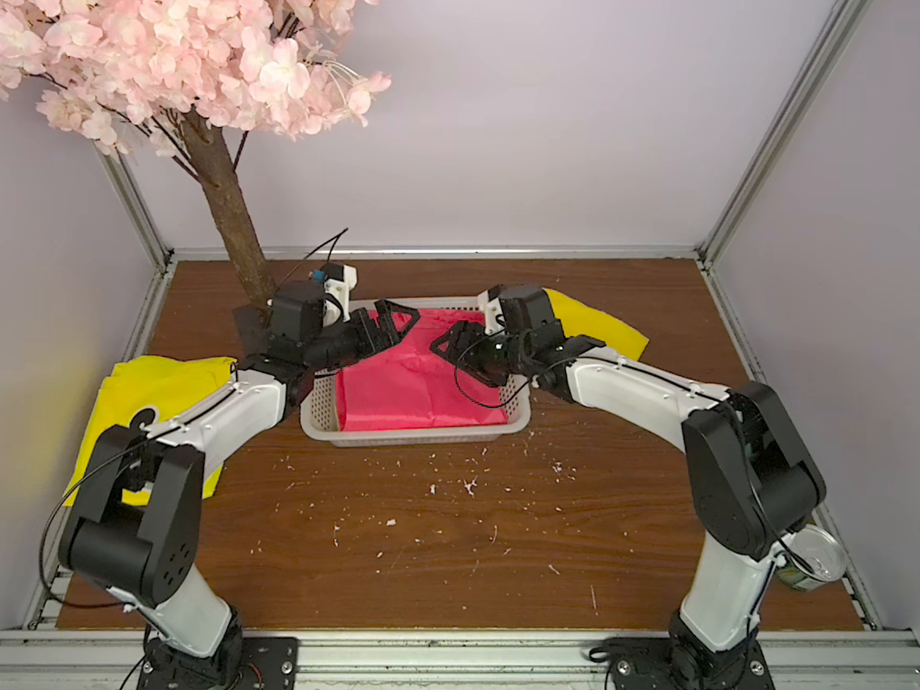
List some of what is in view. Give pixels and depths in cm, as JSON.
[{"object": "pink cherry blossom tree", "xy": [218, 2], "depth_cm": 51.3}]
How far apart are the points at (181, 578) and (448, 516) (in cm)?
47.5
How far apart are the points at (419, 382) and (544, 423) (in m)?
0.239
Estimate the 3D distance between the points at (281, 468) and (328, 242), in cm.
42.3
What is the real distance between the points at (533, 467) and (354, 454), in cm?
29.0
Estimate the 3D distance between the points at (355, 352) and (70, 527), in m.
0.407
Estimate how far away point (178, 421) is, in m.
0.539
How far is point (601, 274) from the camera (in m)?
1.201
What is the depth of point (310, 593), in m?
0.818
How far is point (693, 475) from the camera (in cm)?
52.2
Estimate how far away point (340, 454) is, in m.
0.940
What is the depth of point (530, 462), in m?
0.938
